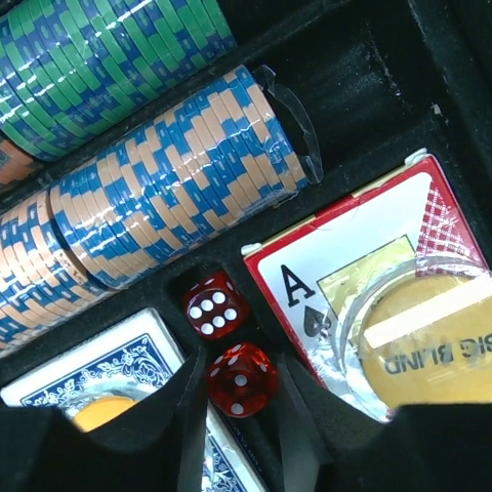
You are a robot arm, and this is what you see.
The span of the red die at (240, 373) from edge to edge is 0.9in.
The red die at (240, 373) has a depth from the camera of 5.7in.
